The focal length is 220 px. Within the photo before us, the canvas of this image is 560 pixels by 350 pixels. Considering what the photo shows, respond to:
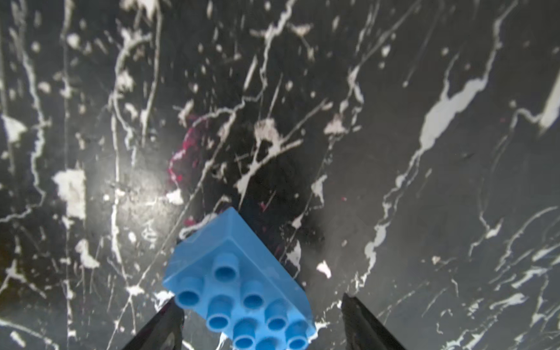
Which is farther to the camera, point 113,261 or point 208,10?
point 113,261

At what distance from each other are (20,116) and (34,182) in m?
0.022

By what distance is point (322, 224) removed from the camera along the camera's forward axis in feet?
0.324

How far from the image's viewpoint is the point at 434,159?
95 mm

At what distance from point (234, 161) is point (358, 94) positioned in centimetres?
5.1

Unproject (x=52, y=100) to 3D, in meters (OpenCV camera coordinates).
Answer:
(-0.072, -0.022, 0.064)

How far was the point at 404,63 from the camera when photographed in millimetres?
79

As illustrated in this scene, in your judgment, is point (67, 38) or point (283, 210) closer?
point (67, 38)

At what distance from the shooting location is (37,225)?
0.253ft

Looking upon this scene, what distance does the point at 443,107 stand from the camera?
8.7cm

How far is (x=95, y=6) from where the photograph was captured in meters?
0.059

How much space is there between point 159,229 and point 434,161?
0.119 m

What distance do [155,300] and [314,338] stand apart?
94 millimetres

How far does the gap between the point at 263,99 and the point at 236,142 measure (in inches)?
0.68

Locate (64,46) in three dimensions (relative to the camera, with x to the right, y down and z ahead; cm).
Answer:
(-6.4, -3.5, 6.0)

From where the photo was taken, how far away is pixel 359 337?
0.078m

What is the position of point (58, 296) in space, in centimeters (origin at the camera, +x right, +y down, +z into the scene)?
(-10.3, 5.3, 9.0)

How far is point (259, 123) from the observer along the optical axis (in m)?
0.078

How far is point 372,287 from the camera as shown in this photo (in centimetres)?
12.0

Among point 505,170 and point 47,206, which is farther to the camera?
point 505,170

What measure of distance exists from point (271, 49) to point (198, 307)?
0.090 meters
